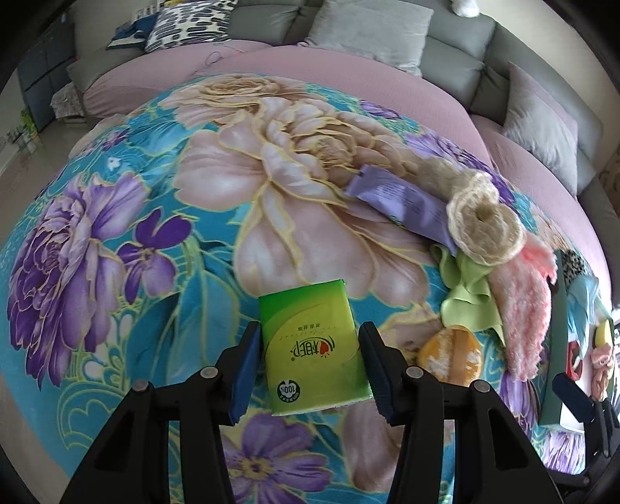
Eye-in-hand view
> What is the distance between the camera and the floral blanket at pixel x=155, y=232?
0.150m, roughly.
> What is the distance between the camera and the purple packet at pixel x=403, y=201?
0.169m, roughly.
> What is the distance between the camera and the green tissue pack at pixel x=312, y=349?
0.105m, roughly.
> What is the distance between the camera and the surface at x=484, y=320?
0.150m, roughly.
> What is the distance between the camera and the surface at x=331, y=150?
0.219m, roughly.
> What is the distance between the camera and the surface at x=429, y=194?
0.184m, roughly.
